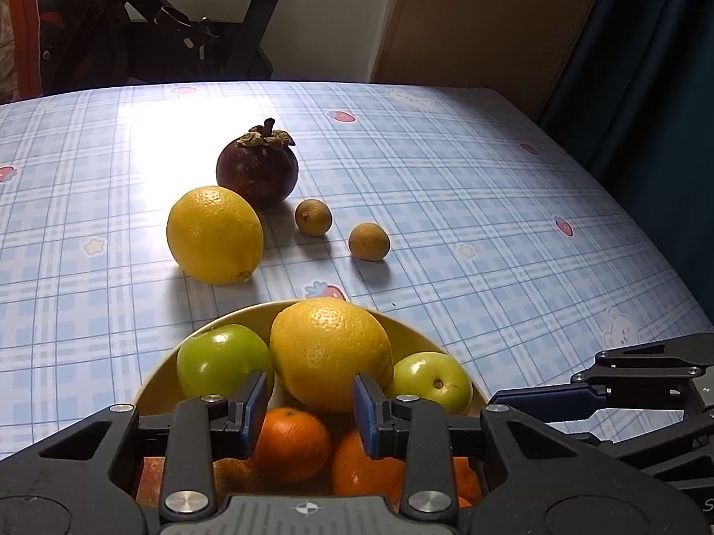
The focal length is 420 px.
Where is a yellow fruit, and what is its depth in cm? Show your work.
Position in the image: (213, 231)
Edge pixels: (215, 186), (215, 284)
Apparent size = 284 - 186 = 98 px
True size ≈ 5.6 cm
Depth = focal length * true size / apparent size = 420 * 5.6 / 98 = 24.0 cm
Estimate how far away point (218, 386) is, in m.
0.17
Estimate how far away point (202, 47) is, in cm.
80.4
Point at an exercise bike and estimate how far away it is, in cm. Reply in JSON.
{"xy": [90, 41], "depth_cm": 82.5}
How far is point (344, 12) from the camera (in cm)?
100.7
